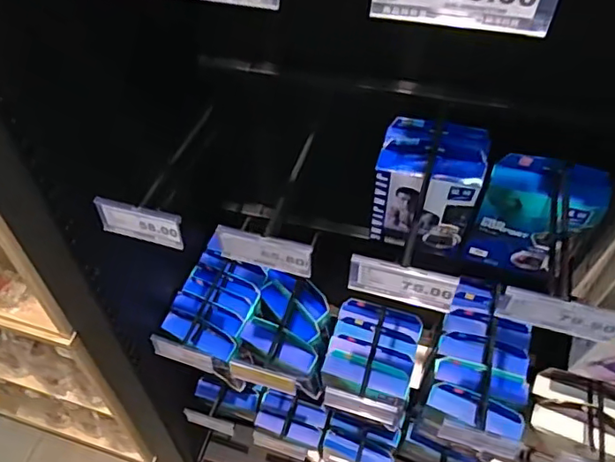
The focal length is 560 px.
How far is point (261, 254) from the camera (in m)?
0.575
